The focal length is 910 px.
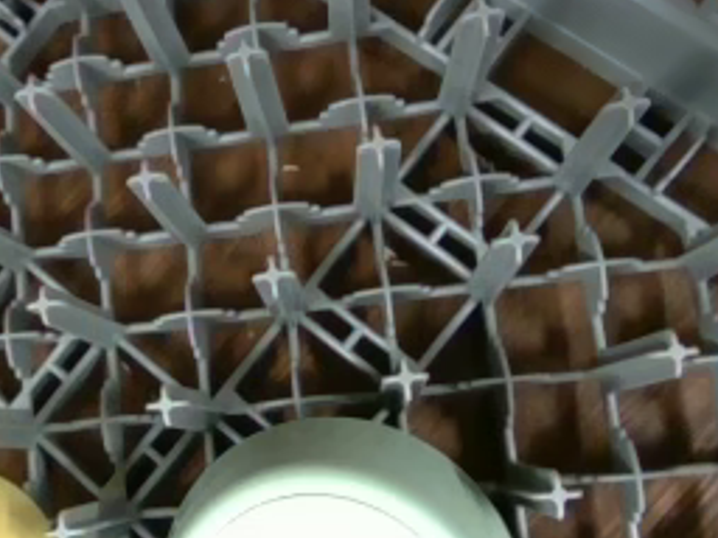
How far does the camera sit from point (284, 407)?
34.9 centimetres

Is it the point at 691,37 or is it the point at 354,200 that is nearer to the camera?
the point at 691,37

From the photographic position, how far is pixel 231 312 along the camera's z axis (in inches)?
14.09

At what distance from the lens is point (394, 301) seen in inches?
14.34

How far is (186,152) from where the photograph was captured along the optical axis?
0.376 meters

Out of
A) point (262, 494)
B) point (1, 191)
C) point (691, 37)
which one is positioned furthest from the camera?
point (1, 191)

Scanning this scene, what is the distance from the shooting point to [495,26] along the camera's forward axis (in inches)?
14.14

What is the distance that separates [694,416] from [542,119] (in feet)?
0.408

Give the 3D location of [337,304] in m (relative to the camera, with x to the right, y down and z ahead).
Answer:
(-0.010, 0.014, 0.360)

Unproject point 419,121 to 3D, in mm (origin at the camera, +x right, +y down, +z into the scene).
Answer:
(22, -59, 381)

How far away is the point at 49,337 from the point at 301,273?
106 mm

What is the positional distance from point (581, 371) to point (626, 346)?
3.1cm

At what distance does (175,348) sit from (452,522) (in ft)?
0.464

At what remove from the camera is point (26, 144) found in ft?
1.243

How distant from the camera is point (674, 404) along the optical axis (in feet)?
1.202

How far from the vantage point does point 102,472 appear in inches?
13.93

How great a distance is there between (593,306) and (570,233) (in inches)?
1.15

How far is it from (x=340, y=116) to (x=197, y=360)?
11.5 centimetres

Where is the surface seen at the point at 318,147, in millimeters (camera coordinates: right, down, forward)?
(-18, -50, 381)

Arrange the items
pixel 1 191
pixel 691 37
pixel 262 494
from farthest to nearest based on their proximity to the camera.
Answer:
pixel 1 191 → pixel 691 37 → pixel 262 494

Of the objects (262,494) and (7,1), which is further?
(7,1)

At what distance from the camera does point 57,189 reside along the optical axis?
1.233ft

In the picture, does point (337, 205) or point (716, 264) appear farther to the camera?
point (337, 205)
